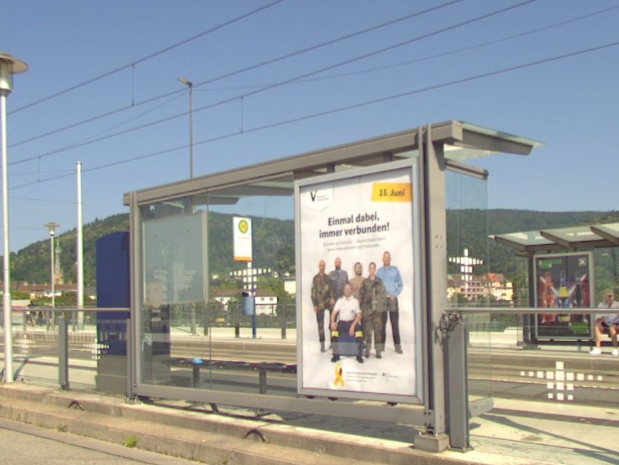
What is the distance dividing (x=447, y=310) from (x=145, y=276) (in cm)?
369

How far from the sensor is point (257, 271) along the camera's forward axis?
20.8 feet

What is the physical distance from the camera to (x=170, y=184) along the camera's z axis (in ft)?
23.7

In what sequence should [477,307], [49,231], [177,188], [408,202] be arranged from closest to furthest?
[477,307], [408,202], [177,188], [49,231]

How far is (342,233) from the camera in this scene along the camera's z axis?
5.73 meters

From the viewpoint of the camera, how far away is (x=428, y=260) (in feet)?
16.8

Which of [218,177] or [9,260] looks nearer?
[218,177]

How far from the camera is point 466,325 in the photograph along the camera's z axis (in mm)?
4992

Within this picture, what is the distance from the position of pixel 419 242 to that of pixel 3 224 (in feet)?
22.0

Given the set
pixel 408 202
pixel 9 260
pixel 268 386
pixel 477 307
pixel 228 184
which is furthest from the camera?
pixel 9 260

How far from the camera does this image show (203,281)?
22.5 feet

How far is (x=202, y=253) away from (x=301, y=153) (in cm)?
151

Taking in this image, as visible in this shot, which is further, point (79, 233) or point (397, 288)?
point (79, 233)

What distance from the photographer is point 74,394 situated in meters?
8.41

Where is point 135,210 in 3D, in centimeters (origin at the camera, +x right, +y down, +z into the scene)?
(-192, -24, 761)

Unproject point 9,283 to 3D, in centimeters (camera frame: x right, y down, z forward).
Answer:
(-419, 69, 953)

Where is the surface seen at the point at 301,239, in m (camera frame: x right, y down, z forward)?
(-0.07, 0.06, 5.98)

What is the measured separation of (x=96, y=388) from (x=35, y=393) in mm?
768

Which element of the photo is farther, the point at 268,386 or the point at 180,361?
the point at 268,386

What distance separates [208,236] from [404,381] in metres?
2.67

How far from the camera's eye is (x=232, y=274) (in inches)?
254

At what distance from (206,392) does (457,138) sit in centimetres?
479

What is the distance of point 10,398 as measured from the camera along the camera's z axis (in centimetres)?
888
